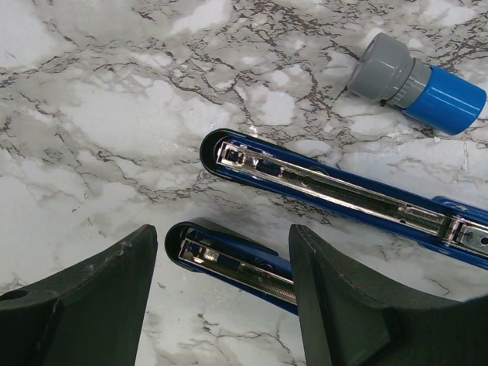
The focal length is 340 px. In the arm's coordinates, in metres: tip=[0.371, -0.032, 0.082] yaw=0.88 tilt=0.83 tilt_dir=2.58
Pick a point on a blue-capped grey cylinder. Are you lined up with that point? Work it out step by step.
Blue-capped grey cylinder: at (393, 80)
Spot straight below the gripper: (242, 213)
Gap right in the picture ≈ 0.080 m
Gap up in the picture ≈ 0.073 m
Picture right, in the arm's axes = (cos(yaw), sin(yaw)) = (cos(0.88), sin(0.88)) = (0.637, 0.771)
Picture up, in the arm's axes = (-sin(yaw), cos(yaw)) = (-0.771, 0.637)
Move = gap right × picture right + gap up × picture up = 0.080 × (0.637, 0.771) + 0.073 × (-0.771, 0.637) = (-0.005, 0.108) m
New position = tip + move = (0.371, -0.032) + (-0.005, 0.108) = (0.366, 0.076) m
Length of the move = √((-0.005)² + 0.108²) = 0.108 m
Lined up (within 0.02 m)? 0.108 ≥ 0.02, so no
